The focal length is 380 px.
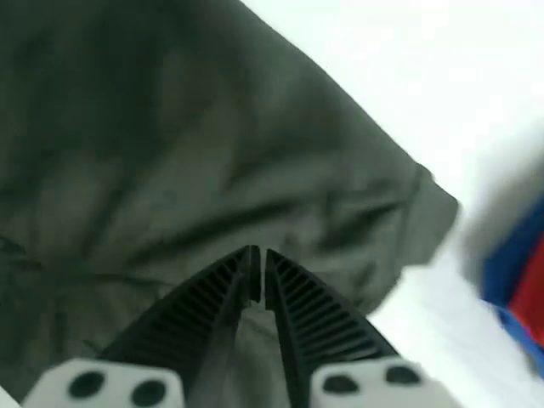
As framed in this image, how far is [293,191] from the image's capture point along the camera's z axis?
0.630 ft

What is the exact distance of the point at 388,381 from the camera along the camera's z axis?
0.074m

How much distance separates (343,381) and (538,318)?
0.457ft

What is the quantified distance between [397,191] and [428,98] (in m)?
0.050

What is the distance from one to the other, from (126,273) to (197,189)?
0.053m

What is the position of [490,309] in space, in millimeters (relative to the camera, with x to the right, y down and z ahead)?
(123, 61, 213)

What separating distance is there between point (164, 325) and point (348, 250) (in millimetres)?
124

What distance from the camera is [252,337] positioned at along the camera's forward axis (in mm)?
191

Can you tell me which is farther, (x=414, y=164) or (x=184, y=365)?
(x=414, y=164)

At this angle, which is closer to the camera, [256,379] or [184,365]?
[184,365]

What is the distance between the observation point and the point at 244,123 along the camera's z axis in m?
0.186

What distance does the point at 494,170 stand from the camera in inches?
8.11

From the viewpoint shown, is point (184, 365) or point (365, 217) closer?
point (184, 365)

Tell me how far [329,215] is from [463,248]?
0.077 m

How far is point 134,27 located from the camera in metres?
0.177

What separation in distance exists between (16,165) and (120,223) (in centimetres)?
5.2

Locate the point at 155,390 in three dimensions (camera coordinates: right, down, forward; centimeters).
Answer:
(-2.1, 3.6, 7.2)

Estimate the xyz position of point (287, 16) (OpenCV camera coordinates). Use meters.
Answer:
(0.010, -0.087, 0.185)

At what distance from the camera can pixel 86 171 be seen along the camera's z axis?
179 millimetres

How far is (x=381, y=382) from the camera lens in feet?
0.241

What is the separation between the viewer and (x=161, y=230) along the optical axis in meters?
0.186
